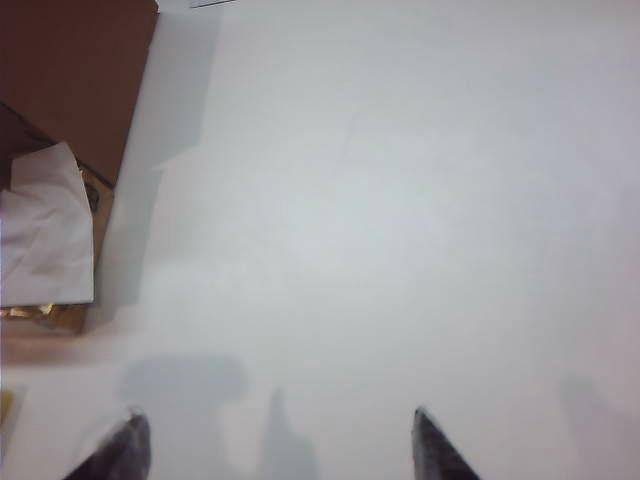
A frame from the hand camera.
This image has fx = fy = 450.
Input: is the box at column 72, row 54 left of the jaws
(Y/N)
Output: Y
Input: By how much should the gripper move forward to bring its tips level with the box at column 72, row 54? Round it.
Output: 34cm forward.
